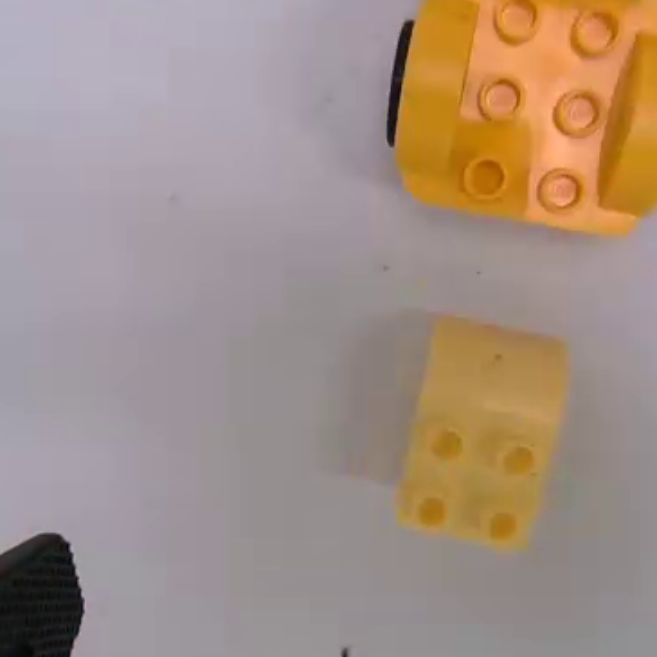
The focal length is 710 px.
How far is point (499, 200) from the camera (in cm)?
14.4
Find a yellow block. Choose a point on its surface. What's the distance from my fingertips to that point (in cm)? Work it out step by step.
Where the fingertips would meet: at (416, 569), depth ≈ 9.5 cm
Yellow block: at (486, 432), depth ≈ 15.2 cm
Forward = object depth − fingertip depth = 15.2 − 9.5 = 5.7 cm
Right of the fingertips ≈ 1.5 cm
Down from the fingertips ≈ -0.9 cm
Distance = √(forward² + right² + down²) = √(5.7² + 1.5² + (-0.9)²) = 6.0 cm
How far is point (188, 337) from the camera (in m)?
0.174
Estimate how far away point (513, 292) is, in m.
0.167
